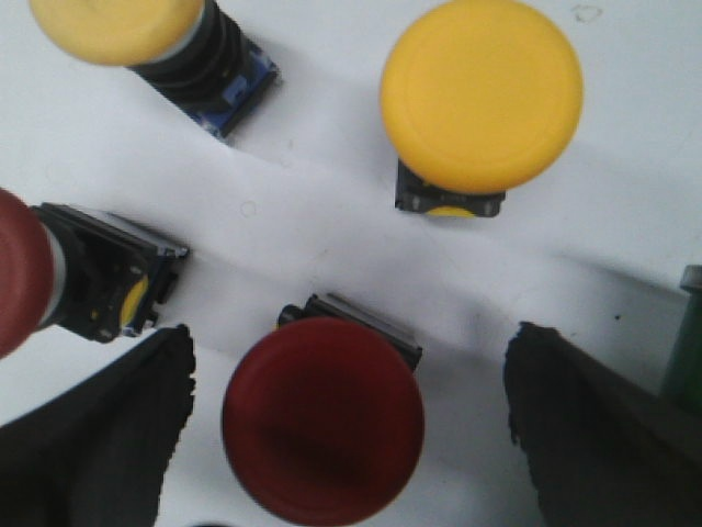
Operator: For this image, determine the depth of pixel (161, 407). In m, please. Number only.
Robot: 0.108
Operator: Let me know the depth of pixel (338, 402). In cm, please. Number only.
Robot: 10.0
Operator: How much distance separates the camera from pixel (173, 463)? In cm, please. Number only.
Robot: 17.6
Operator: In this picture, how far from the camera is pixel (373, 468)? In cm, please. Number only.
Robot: 9.8
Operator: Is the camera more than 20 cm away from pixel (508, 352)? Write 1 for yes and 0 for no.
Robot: 0
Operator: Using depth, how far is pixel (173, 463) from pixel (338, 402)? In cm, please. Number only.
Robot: 10.4
